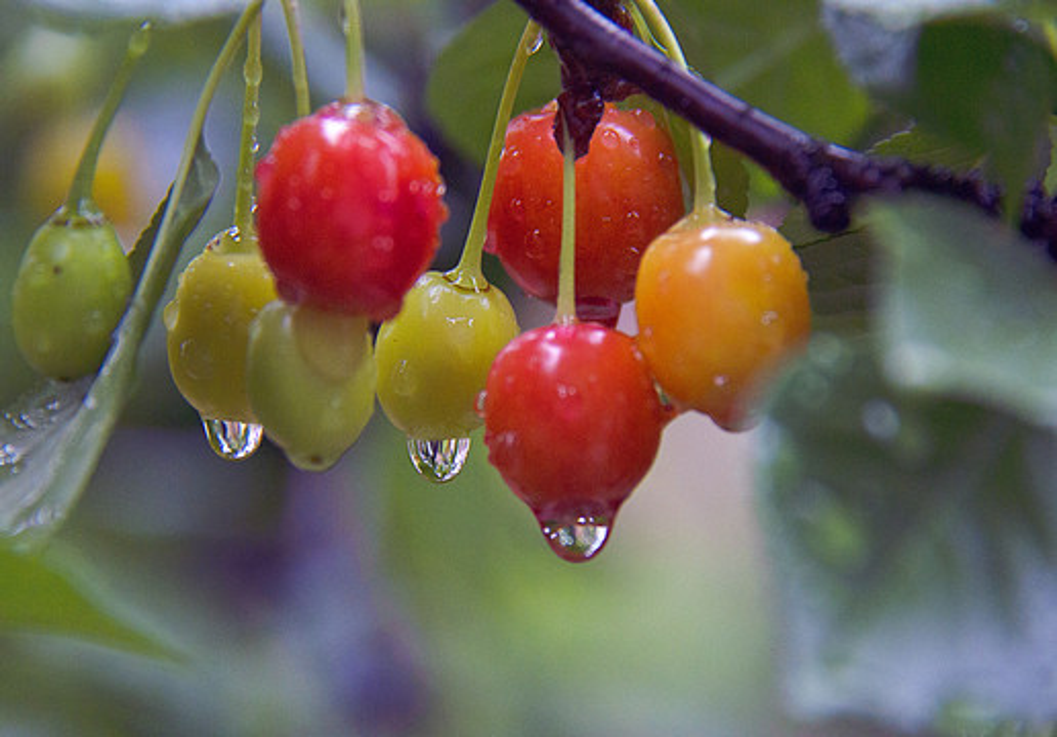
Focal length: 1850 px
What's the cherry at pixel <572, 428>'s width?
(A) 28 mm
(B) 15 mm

B

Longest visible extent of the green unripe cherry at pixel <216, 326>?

16 mm

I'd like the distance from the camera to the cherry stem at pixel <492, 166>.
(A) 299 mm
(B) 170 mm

B

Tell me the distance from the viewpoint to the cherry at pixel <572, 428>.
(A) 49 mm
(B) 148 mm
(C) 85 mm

B

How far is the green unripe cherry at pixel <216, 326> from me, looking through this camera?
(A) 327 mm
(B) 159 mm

B

